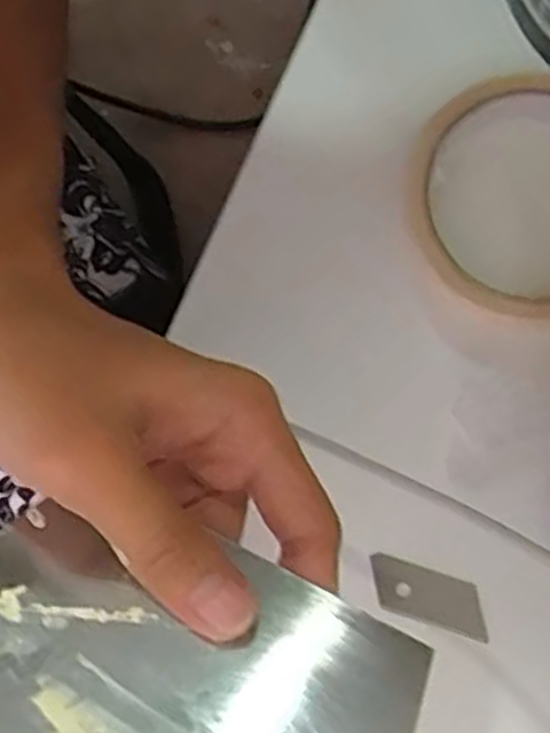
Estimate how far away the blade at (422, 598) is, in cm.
28.2
